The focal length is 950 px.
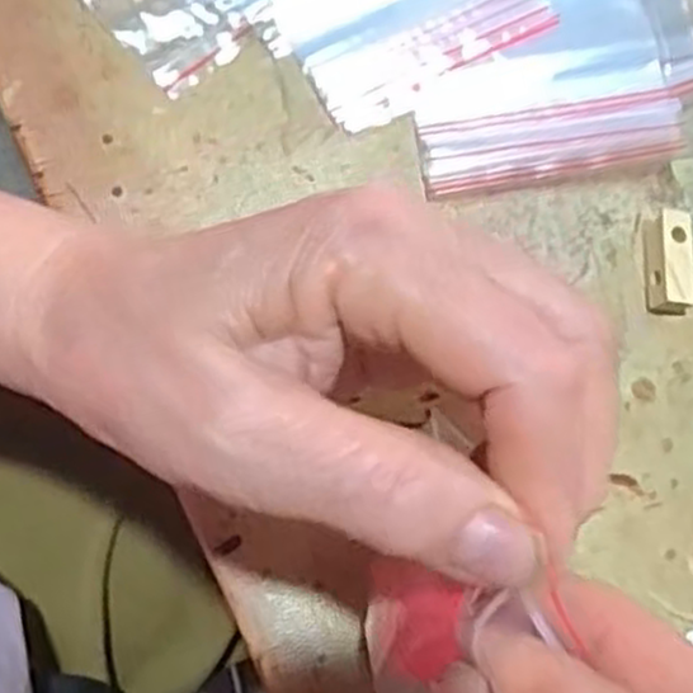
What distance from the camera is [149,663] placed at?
0.434 meters

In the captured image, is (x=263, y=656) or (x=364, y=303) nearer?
(x=364, y=303)

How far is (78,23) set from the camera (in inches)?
12.25

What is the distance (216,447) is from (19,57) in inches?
7.60

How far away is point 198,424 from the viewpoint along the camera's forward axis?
0.176 metres

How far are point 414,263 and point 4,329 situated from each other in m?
0.095

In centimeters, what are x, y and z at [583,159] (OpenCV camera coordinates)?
(7.5, -6.0, 29.9)

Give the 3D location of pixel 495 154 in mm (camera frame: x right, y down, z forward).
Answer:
(48, -62, 302)

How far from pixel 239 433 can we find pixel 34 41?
19.8cm

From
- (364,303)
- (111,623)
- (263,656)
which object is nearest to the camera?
(364,303)

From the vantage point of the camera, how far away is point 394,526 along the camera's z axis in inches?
6.64

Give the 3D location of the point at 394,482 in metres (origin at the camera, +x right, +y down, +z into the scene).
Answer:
(0.008, 0.023, 0.168)

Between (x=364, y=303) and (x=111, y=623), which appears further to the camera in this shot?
(x=111, y=623)

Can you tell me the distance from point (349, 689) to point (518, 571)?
0.117 m

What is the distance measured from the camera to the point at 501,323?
172 mm

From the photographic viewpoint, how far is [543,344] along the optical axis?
0.563ft

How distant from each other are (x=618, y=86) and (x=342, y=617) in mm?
186

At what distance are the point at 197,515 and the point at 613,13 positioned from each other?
21.1 cm

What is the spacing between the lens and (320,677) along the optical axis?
0.272m

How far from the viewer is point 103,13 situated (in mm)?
312

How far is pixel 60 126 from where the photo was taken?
0.301m

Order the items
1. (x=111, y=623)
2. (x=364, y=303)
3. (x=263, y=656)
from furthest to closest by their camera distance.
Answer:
(x=111, y=623) → (x=263, y=656) → (x=364, y=303)
